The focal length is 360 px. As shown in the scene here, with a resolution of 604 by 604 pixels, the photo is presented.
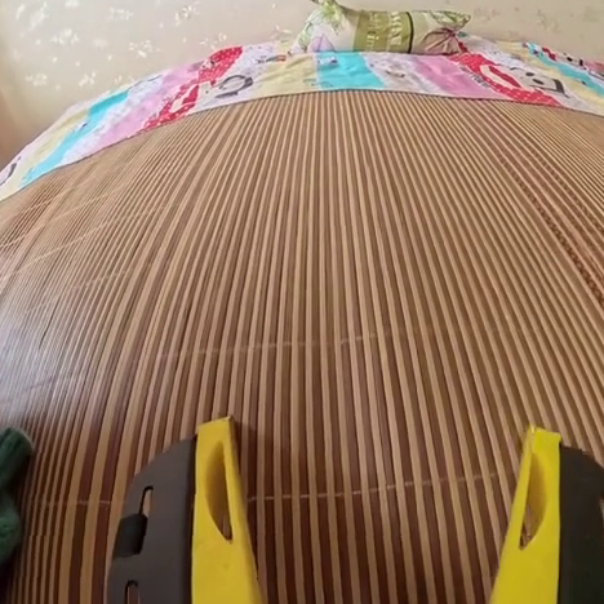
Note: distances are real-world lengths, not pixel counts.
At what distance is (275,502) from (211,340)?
0.372 ft

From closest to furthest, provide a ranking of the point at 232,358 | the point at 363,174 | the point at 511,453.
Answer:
the point at 511,453
the point at 232,358
the point at 363,174

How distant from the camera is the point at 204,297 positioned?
25.9 centimetres

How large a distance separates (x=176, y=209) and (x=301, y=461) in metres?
0.294

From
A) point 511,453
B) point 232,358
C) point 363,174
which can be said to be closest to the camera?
point 511,453

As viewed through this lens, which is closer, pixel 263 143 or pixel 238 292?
pixel 238 292

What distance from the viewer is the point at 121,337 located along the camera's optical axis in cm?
25.0

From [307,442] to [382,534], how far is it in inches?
2.28

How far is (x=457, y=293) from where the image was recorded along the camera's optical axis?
0.727 feet

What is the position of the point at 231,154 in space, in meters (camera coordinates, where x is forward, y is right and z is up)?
(0.446, -0.089, 0.183)

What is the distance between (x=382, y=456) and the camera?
154mm

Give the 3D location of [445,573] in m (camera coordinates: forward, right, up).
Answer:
(0.109, 0.056, -0.108)

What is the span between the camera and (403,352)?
0.196 metres

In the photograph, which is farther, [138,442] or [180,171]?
[180,171]

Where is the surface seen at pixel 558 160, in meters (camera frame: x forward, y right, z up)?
(0.364, 0.286, 0.194)

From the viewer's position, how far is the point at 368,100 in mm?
547

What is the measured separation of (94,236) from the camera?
377mm

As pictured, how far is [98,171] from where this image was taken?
55.3cm

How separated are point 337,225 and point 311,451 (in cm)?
19.1

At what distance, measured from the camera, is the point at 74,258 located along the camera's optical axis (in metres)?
0.358

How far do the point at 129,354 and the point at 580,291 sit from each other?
314 mm

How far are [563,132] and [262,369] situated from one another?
55.0 cm

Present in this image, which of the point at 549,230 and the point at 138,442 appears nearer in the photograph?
the point at 138,442
